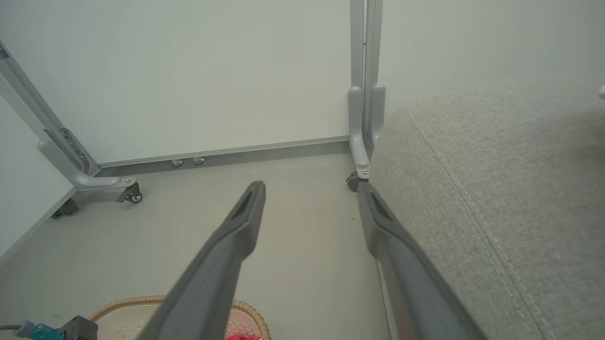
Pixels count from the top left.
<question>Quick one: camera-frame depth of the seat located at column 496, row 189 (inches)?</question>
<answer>6.9 in or so.</answer>
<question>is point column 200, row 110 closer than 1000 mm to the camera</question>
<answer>yes</answer>
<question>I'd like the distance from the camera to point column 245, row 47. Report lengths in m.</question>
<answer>Maybe 0.604 m.</answer>
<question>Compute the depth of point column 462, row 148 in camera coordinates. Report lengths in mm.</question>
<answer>Its depth is about 221 mm.</answer>
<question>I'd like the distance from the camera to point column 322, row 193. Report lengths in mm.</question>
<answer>671 mm or so.</answer>
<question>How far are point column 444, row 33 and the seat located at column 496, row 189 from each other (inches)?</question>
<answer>Around 22.5 in, point to point.</answer>
